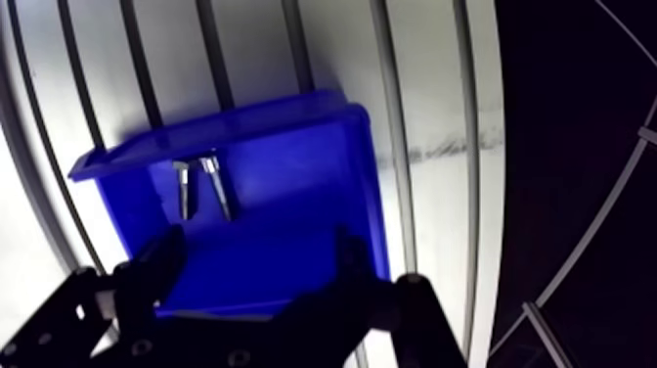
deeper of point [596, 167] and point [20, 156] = point [596, 167]
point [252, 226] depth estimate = 250 millimetres
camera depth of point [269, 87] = 216 millimetres
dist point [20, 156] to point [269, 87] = 205 millimetres
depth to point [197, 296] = 210 millimetres
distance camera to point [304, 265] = 223 millimetres
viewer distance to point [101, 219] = 250 millimetres
